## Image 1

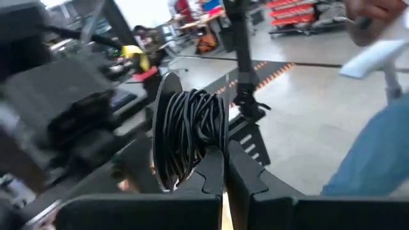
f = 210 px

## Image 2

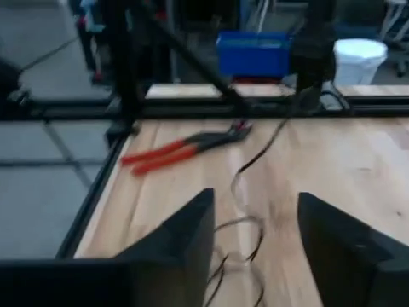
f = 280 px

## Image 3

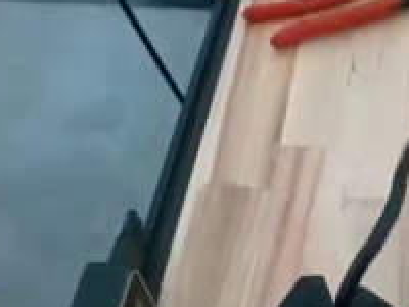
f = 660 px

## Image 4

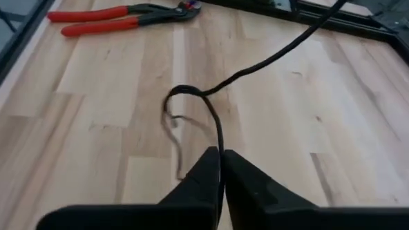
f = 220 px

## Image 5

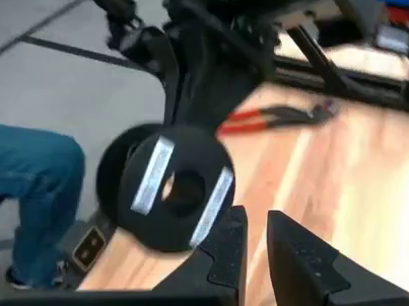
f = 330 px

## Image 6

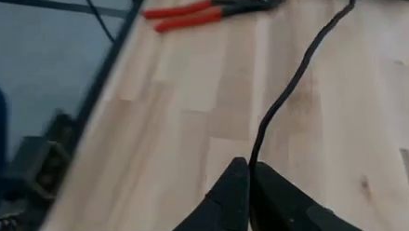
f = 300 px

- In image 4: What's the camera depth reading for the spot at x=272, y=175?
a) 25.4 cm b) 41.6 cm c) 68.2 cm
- a)
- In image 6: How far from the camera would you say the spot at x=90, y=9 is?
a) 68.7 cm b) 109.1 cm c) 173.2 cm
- c)
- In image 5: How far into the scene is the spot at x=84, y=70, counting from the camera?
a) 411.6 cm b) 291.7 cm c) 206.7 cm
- c)
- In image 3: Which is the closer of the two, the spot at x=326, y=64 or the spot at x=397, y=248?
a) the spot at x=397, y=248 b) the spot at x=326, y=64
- a)
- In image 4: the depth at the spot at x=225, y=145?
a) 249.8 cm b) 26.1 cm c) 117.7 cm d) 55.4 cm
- b)
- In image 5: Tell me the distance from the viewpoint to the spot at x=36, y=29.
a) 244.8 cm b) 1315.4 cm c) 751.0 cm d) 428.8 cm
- a)
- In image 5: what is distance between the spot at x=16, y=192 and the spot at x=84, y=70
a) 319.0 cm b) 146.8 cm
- b)
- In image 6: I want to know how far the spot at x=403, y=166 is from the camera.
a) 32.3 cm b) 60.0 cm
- a)
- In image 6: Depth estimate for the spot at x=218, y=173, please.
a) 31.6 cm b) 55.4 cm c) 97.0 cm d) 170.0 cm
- a)
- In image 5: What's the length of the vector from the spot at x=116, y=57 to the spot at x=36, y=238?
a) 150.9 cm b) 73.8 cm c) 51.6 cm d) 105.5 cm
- a)
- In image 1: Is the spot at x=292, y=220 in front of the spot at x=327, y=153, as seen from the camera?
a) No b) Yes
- b)
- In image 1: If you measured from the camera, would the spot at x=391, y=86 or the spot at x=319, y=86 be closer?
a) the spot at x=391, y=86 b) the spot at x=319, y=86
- a)
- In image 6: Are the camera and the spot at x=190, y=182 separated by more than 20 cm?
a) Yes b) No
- a)
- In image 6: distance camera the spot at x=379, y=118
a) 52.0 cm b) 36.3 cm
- b)
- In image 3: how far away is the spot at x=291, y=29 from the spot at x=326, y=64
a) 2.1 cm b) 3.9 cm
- b)
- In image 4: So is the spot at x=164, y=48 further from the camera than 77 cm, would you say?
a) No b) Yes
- a)
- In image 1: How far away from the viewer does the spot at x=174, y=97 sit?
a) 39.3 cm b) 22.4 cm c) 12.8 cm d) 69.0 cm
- c)
